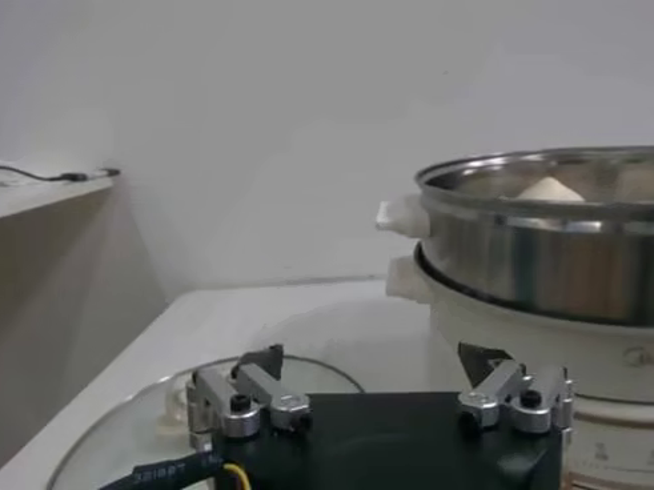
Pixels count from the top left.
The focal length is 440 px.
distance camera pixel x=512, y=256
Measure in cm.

27.1

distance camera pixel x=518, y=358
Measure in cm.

29.1

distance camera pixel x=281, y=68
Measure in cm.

66.6

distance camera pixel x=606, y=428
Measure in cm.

26.8

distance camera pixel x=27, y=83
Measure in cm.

71.1

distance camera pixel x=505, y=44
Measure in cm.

62.3

